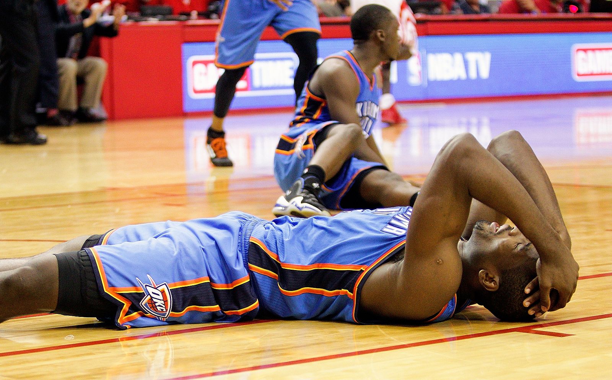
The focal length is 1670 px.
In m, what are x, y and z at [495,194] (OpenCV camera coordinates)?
(0.39, 0.01, 3.41)

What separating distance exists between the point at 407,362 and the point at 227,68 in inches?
276

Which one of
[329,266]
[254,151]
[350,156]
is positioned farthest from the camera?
[254,151]

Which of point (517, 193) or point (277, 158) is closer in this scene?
point (517, 193)

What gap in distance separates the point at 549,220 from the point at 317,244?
1.77ft

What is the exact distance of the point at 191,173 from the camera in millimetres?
9672

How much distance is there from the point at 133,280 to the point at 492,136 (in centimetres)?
868

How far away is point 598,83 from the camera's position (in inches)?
883

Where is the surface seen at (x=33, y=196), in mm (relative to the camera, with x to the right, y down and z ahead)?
(-1304, 31, 7980)

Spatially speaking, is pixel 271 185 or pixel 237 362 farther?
pixel 271 185

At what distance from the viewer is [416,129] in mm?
14359

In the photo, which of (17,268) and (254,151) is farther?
(254,151)

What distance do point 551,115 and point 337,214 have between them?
12.7 meters

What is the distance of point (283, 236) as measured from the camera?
13.0 feet

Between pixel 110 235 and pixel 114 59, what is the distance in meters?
13.9

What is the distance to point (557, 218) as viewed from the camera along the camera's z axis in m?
3.80

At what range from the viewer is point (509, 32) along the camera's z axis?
21.2 metres

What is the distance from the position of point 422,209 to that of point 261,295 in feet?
1.85

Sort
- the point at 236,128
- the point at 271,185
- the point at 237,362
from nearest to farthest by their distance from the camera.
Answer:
the point at 237,362
the point at 271,185
the point at 236,128

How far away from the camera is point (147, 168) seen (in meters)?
10.2

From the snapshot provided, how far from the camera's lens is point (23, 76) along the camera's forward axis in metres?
12.0

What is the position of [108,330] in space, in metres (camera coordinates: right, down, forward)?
(-0.44, 0.31, 3.72)

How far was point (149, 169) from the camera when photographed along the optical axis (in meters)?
10.0
